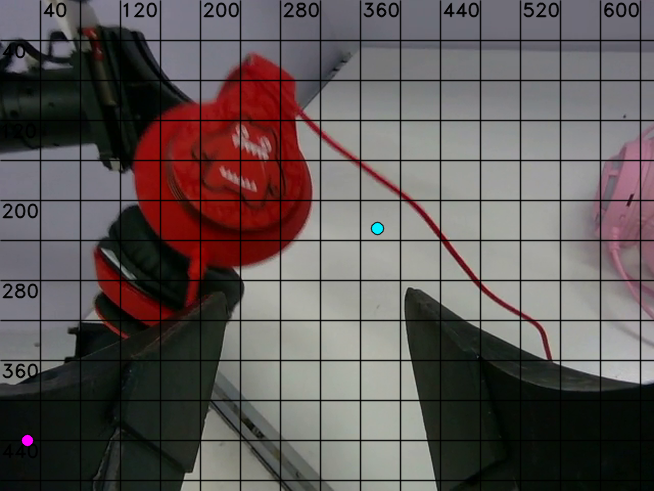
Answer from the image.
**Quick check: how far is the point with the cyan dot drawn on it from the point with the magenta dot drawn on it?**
About 21.3 inches

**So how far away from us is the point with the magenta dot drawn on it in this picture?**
About 2.1 inches

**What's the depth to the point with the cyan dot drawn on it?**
About 22.8 inches

